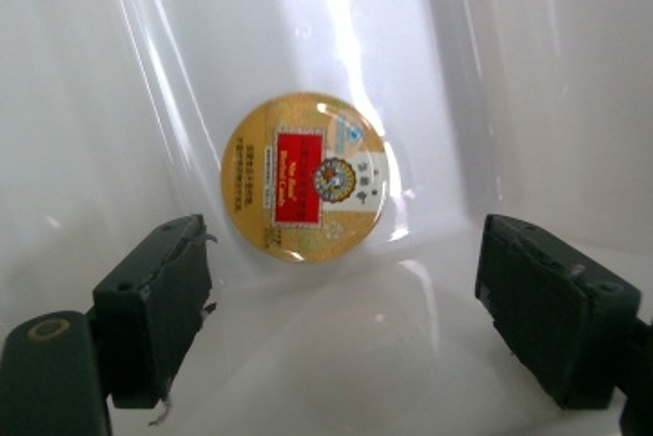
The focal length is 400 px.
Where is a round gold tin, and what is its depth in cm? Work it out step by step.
Position in the image: (307, 178)
Edge pixels: (304, 93), (304, 260)
Apparent size = 260 - 93 = 167 px
Actual size ≈ 6.6 cm
Distance = focal length · actual size / apparent size = 400 · 6.6 / 167 = 15.8 cm
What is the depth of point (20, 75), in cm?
17.2
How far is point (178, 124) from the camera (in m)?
0.18
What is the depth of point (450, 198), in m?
0.19
